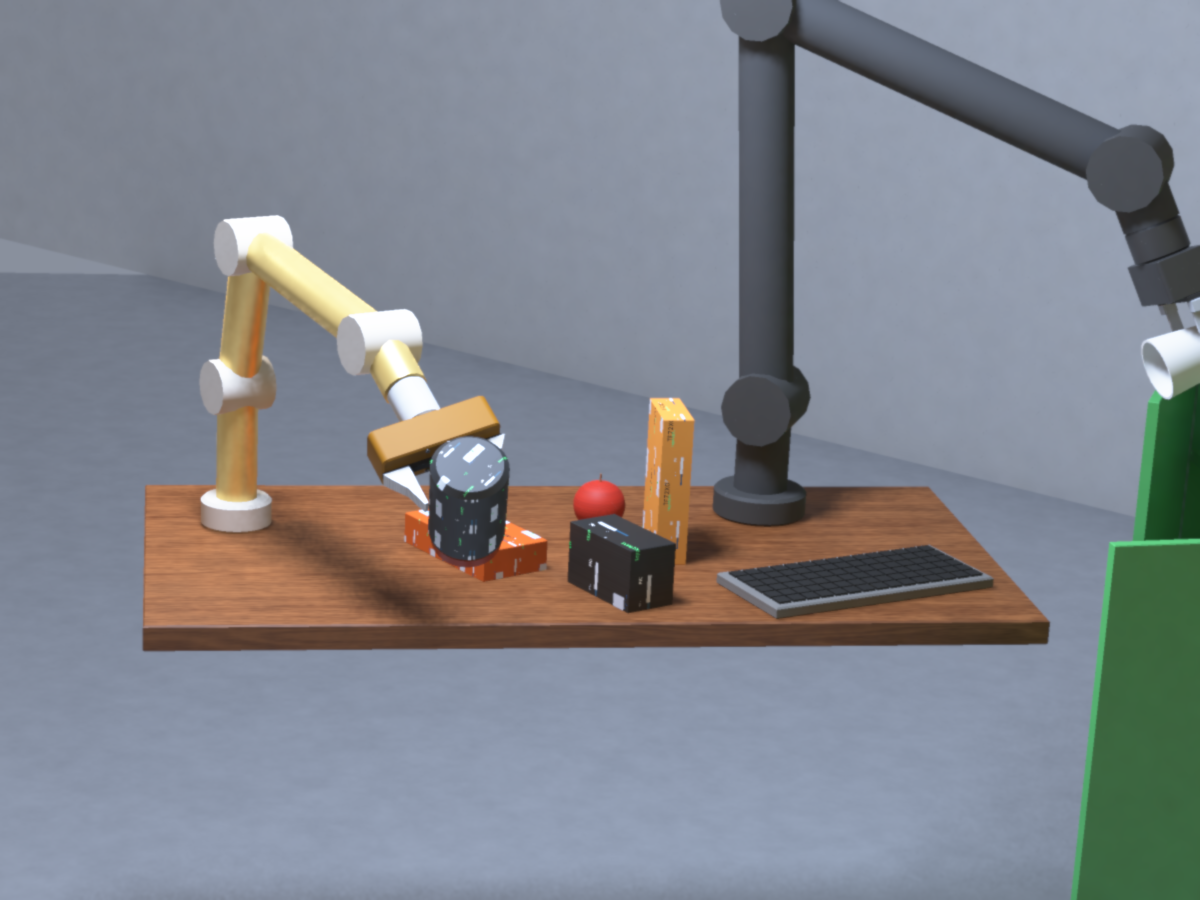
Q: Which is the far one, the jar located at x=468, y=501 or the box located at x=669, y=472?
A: The box, it's more distant.
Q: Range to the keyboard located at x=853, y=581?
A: The camera is 3.13m from the keyboard located at x=853, y=581.
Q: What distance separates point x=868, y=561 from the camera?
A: Somewhere near 3.20m.
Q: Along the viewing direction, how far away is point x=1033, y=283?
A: Maybe 5.93m.
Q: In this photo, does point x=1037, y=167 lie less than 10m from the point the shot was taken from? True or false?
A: True.
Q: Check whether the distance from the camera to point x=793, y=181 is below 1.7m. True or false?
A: False.
